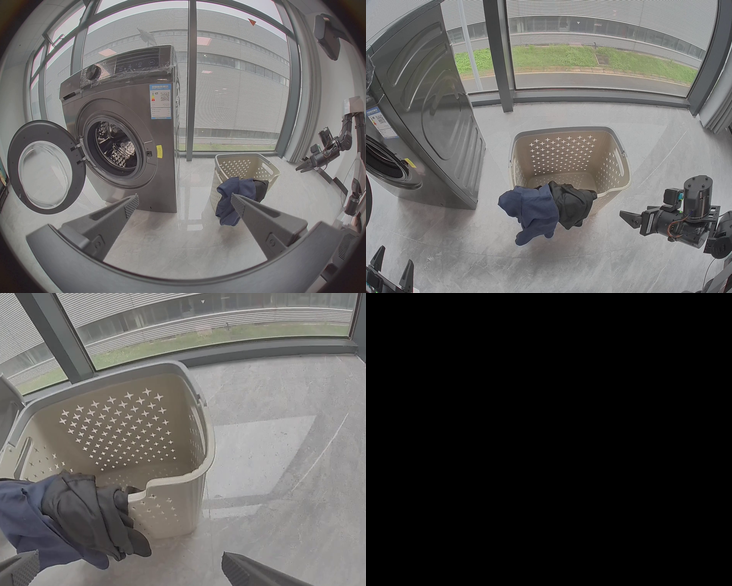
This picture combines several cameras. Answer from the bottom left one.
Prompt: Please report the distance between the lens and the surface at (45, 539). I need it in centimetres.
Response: 23.4 centimetres, roughly.

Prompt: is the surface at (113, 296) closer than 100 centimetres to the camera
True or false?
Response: True.

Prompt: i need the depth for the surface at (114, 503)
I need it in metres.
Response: About 0.242 metres.

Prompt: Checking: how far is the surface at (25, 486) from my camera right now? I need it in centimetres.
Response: It's roughly 23.7 centimetres from the lens.

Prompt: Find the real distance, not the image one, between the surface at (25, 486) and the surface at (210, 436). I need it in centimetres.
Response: Just about 28.2 centimetres.

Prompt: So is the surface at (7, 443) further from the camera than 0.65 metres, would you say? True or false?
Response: False.

